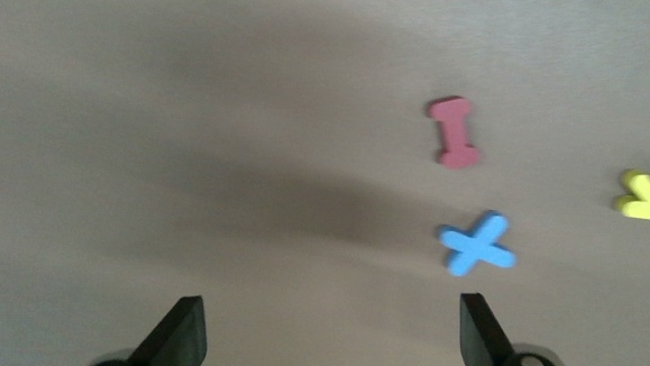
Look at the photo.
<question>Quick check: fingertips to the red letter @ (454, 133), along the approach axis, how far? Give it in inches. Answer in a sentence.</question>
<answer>The forward offset of the red letter @ (454, 133) from the gripper's fingertips along the gripper's pointing direction is 1.4 in.</answer>
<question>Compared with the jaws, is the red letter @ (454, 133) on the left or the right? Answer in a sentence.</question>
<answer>Compared with the jaws, the red letter @ (454, 133) is off to the right.</answer>
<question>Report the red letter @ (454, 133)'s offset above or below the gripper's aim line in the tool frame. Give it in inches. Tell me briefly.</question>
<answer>The gripper should go 2.4 in up.</answer>
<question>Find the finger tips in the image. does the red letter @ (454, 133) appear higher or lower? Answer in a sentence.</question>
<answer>The red letter @ (454, 133) is higher in the image.</answer>
